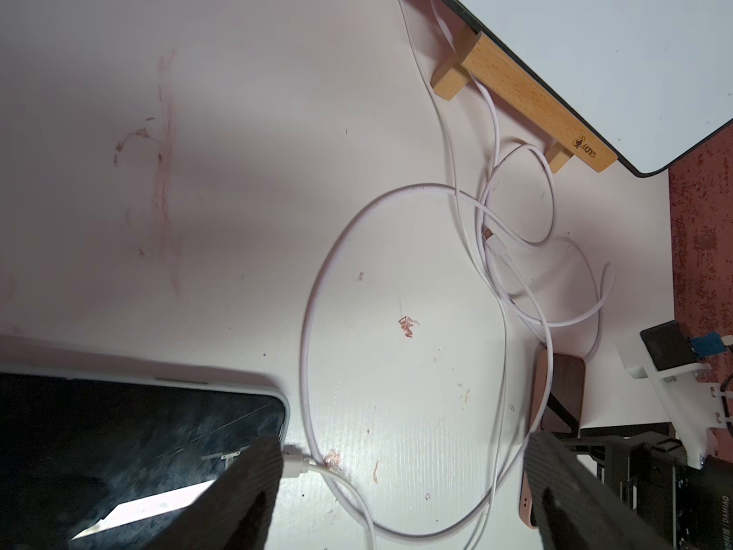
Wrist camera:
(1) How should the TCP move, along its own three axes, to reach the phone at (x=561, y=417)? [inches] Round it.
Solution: 6 in right / 7 in down / 6 in forward
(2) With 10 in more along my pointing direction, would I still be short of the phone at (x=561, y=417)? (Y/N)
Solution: N
